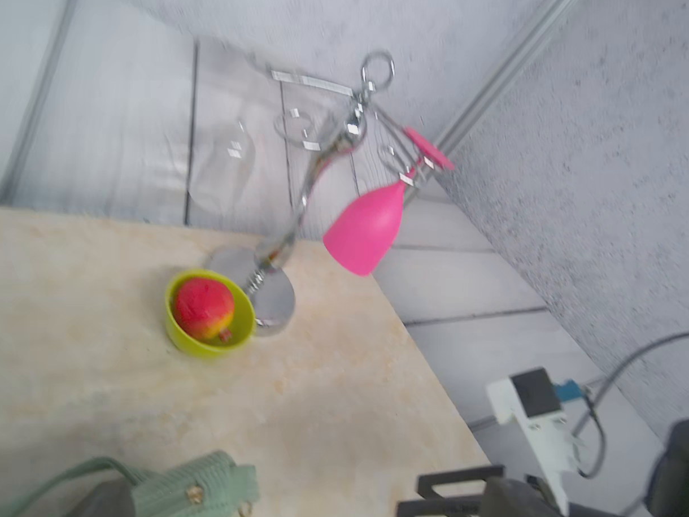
i need the depth for the point at (280, 483)
Use centimeters. Number only.
Answer: 40
At what distance from the camera does the point at (8, 200) appear? Use centimeters. Number only.
Answer: 40
Which is further into the scene, the point at (114, 105) or the point at (286, 305)?
Answer: point at (286, 305)
Distance to the point at (369, 325) exceeds distance to the point at (52, 475) by how much? Use centimeters. Number only.
Answer: 42
Camera-to-point at (373, 25) range? Use centimeters. Number only.
Answer: 58
